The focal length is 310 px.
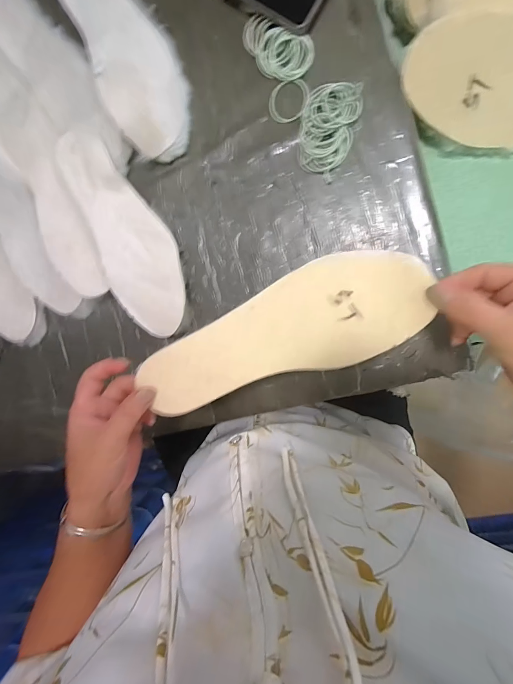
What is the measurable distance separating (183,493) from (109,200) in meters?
0.34

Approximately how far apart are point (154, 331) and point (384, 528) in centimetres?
31.0

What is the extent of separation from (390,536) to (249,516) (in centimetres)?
9.9

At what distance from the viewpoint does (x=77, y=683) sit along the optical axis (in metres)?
0.18

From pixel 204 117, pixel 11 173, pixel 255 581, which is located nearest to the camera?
pixel 255 581

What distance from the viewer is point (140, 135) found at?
359 mm

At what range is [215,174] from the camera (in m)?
0.36

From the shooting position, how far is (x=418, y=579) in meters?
0.18

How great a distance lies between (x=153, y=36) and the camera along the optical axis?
0.34m

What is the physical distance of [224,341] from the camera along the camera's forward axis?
283 millimetres

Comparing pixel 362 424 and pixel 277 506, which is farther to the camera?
pixel 362 424

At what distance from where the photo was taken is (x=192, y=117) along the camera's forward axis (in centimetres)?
35.4

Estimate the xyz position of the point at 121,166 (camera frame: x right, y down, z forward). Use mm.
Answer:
(-164, -213, 371)

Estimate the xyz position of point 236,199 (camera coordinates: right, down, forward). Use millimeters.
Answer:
(-24, -167, 358)

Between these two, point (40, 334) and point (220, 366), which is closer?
point (220, 366)

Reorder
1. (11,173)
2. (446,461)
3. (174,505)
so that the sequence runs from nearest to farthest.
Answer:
(174,505) < (11,173) < (446,461)

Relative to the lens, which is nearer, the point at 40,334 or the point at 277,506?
the point at 277,506

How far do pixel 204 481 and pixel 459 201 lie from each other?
40.7 centimetres

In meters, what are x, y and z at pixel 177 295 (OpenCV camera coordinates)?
(-0.094, -0.055, 0.367)

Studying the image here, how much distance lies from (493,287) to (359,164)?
0.602ft

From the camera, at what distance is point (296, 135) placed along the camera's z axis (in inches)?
12.94

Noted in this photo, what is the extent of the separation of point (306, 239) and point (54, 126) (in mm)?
340

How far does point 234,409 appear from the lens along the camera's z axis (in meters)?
0.38
